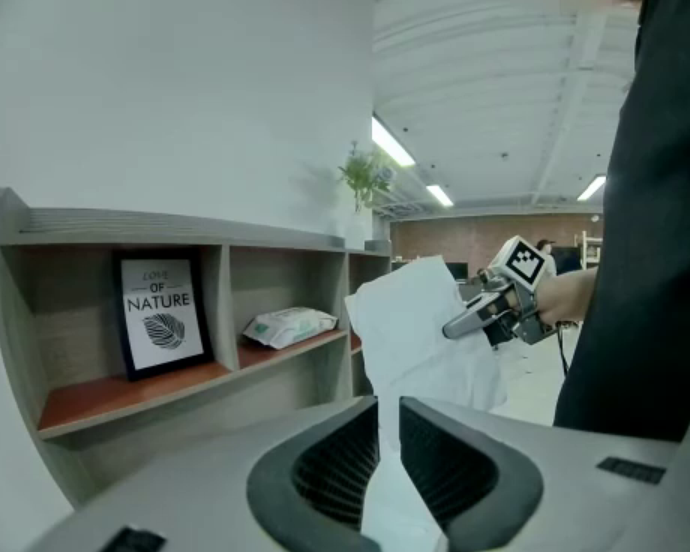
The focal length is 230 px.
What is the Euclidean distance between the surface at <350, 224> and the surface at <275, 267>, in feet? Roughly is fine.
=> Best guess: 1 foot.
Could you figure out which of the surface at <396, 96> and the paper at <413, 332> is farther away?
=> The surface at <396, 96> is more distant.
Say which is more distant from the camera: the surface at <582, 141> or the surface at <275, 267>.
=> The surface at <582, 141> is further away.
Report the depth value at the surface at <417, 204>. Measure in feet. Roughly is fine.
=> The camera is 15 feet from the surface at <417, 204>.
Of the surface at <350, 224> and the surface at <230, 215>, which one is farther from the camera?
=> The surface at <350, 224> is further.
